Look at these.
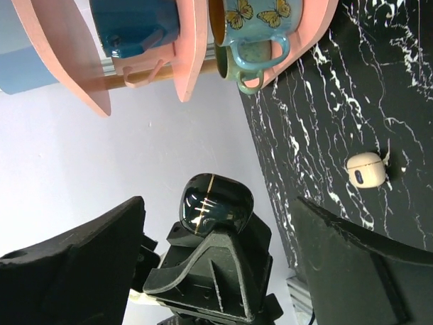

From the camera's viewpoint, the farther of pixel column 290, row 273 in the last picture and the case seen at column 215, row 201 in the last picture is pixel column 290, row 273 in the last picture.
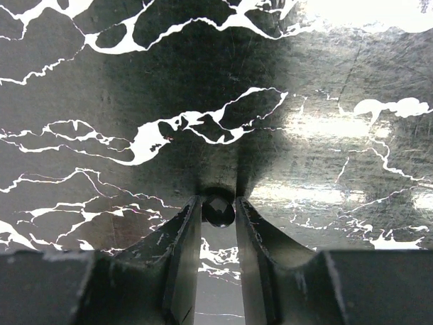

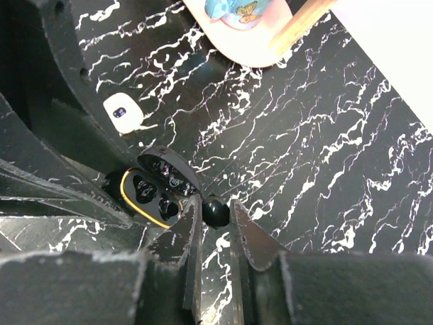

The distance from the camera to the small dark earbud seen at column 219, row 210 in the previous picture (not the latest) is 14 cm.
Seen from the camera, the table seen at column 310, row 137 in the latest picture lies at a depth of 51 cm.
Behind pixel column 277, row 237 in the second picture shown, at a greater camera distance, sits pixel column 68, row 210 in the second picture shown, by 8 cm.
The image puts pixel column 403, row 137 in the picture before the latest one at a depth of 12 cm.
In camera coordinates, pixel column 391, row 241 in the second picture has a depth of 16 cm.
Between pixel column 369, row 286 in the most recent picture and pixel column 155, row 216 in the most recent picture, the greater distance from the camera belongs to pixel column 155, row 216 in the most recent picture.
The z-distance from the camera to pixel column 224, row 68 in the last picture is 48 cm.
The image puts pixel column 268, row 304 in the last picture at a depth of 4 cm.
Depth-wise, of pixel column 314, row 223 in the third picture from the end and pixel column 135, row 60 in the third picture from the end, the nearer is pixel column 314, row 223 in the third picture from the end.
